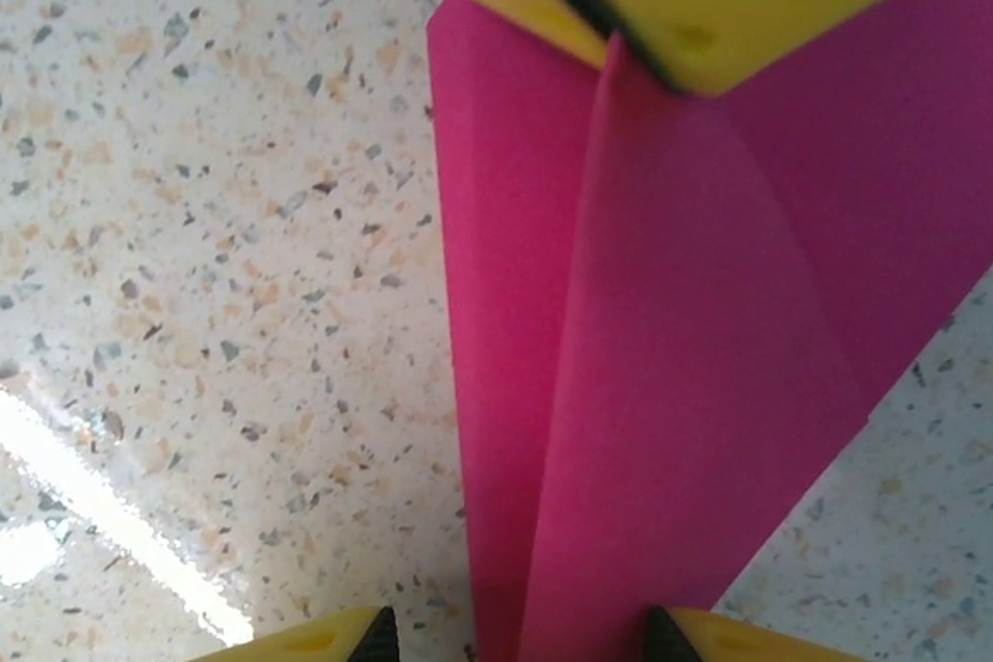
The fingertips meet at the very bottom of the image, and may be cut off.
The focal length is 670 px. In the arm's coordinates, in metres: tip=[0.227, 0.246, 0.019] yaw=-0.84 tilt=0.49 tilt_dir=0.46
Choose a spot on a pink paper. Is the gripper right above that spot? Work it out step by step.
Pink paper: at (780, 234)
Going straight down, the gripper lands at: (514, 622)
Offset right in the picture ≈ 0.043 m
Offset up in the picture ≈ 0.060 m
Picture right, in the arm's axes = (cos(yaw), sin(yaw)) = (cos(-0.84), sin(-0.84)) = (0.667, -0.745)
Picture up, in the arm's axes = (-sin(yaw), cos(yaw)) = (0.745, 0.667)
Move = offset right × picture right + offset up × picture up = 0.043 × (0.667, -0.745) + 0.060 × (0.745, 0.667) = (0.073, 0.008) m
Goal = tip + move = (0.227, 0.246) + (0.073, 0.008) = (0.300, 0.254) m
Length of the move = √(0.073² + 0.008²) = 0.073 m
Lined up (within 0.02 m)? 0.073 ≥ 0.02, so no
